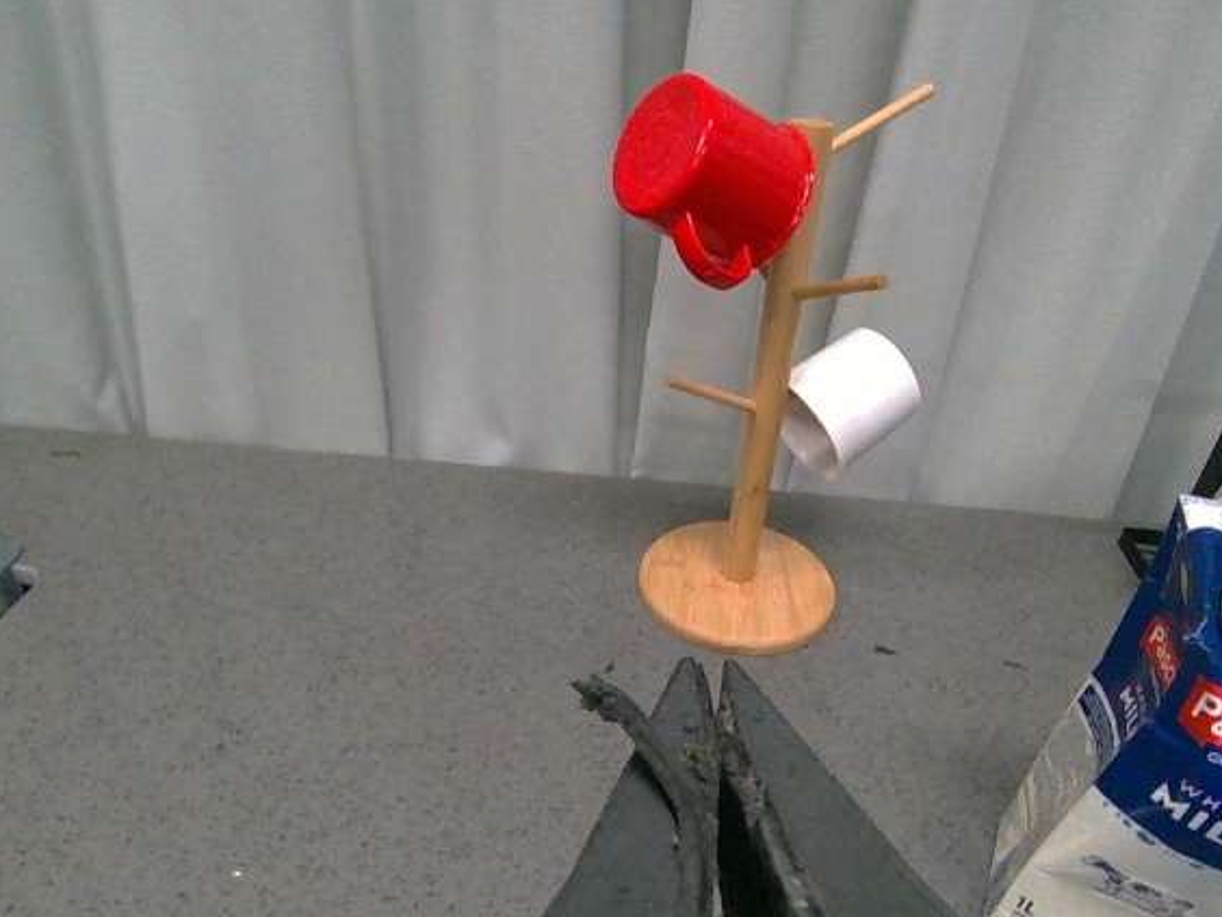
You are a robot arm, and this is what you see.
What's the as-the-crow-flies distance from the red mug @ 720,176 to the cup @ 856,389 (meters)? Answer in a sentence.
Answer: The actual distance between the red mug @ 720,176 and the cup @ 856,389 is close to 0.164 meters.
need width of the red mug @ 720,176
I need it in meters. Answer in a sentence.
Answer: The red mug @ 720,176 is approximately 0.068 meters in width.
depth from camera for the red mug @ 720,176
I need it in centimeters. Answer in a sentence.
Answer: The camera sees the red mug @ 720,176 at a depth of 38.3 centimeters.
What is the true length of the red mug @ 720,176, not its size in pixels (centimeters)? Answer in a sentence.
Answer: Measured along its longest side, the red mug @ 720,176 is about 9.6 centimeters.
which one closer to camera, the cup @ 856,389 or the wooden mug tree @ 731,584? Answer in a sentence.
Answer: Looking at the cup @ 856,389 and the wooden mug tree @ 731,584, the camera sits closer to the cup.
